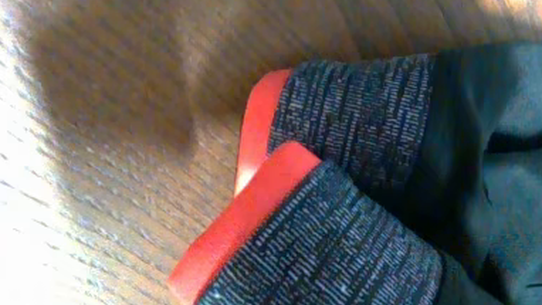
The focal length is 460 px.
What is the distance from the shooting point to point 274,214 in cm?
9.1

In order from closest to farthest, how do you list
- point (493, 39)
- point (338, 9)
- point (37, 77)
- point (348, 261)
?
1. point (348, 261)
2. point (37, 77)
3. point (338, 9)
4. point (493, 39)

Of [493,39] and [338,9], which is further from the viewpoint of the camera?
[493,39]

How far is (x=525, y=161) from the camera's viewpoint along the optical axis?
0.447 ft

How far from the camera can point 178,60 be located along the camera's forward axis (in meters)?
0.124

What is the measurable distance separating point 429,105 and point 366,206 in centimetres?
3.5

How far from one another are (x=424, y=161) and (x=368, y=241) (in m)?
0.036

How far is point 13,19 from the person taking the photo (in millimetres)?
109

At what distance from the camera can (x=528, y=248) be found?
0.135 m

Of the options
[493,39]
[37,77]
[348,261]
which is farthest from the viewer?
[493,39]

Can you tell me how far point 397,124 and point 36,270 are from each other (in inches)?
4.01

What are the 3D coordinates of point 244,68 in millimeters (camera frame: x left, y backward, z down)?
(7, -131, -23)

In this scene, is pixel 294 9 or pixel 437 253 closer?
pixel 437 253

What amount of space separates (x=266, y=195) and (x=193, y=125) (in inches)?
1.80

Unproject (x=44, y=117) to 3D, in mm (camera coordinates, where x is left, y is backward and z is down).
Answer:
(53, -117, -8)

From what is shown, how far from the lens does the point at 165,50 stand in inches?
4.81

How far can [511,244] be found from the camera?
5.31 inches

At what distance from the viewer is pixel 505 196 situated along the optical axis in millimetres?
133

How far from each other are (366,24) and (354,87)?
0.108 ft

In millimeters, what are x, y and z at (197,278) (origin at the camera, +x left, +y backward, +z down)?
(14, -90, 24)

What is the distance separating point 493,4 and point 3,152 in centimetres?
15.6

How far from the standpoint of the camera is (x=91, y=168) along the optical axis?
0.409 ft
